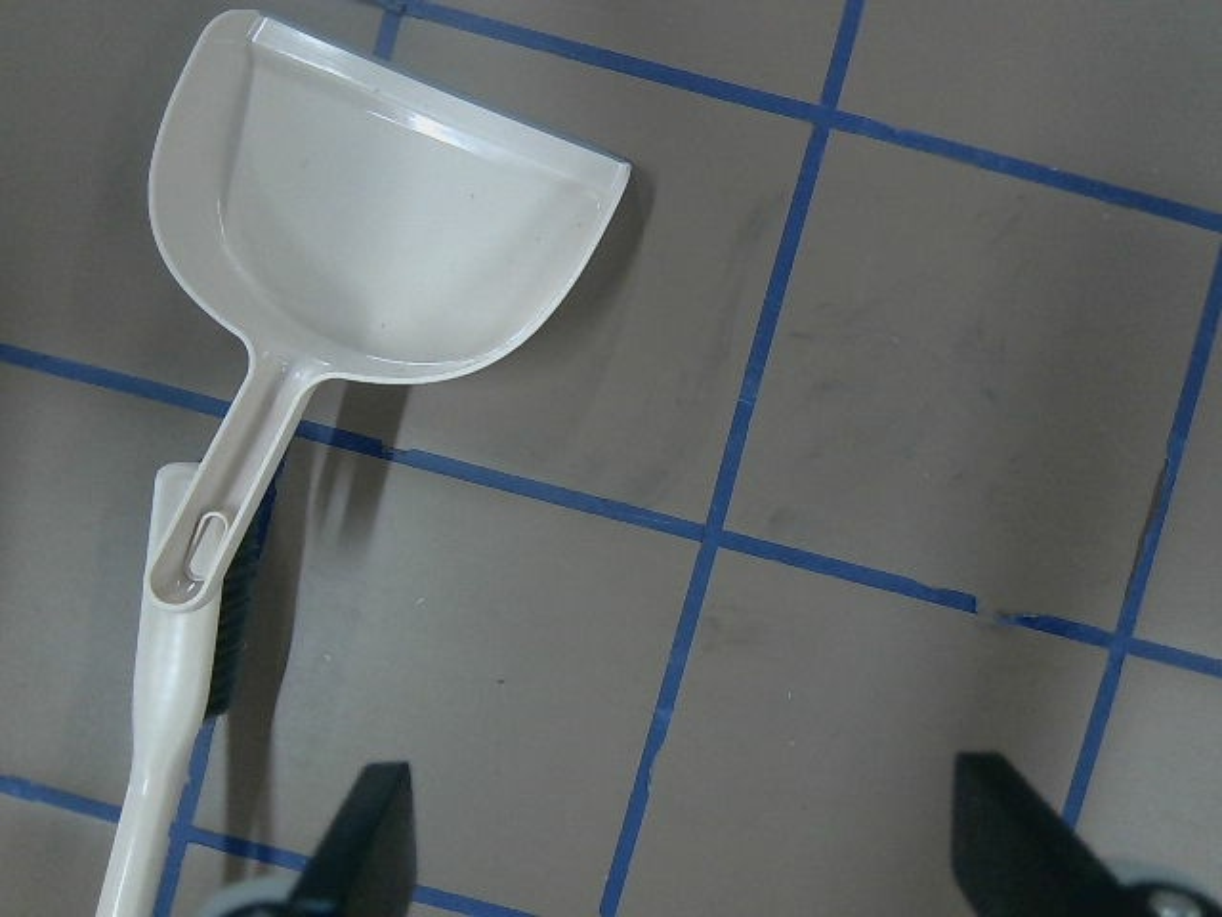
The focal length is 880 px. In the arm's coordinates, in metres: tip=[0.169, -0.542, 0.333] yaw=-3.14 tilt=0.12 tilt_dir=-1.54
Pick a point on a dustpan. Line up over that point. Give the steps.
Dustpan: pixel (375, 228)
Spot straight below the gripper: (641, 578)
Error right in the picture ≈ -0.144 m
Error up in the picture ≈ 0.193 m
Picture right, in the arm's axes = (cos(yaw), sin(yaw)) = (cos(-3.14), sin(-3.14)) = (-1.000, -0.002)
Picture up, in the arm's axes = (-sin(yaw), cos(yaw)) = (0.002, -1.000)
Move = error right × picture right + error up × picture up = -0.144 × (-1.000, -0.002) + 0.193 × (0.002, -1.000) = (0.144, -0.193) m
Target = tip + move = (0.169, -0.542) + (0.144, -0.193) = (0.313, -0.735) m
Distance to move = √(0.144² + (-0.193)²) = 0.241 m
Lined up before the move (within 0.02 m)? 0.241 ≥ 0.02, so no
